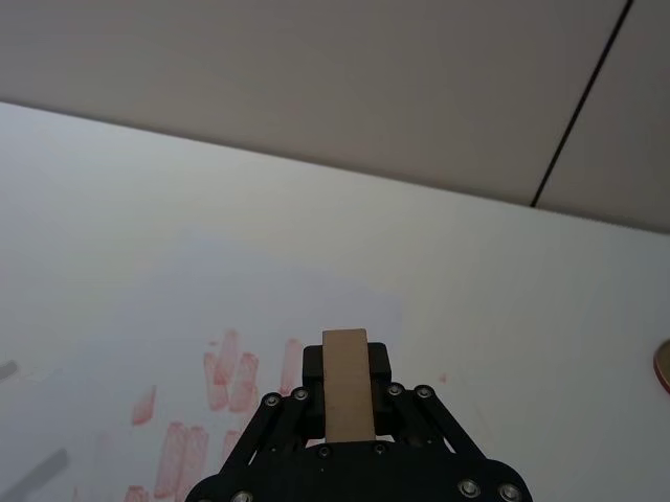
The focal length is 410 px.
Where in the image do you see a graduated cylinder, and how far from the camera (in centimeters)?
Not in this picture.
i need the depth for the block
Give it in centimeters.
16 centimetres.
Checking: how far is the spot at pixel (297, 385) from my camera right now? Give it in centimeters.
28 centimetres.
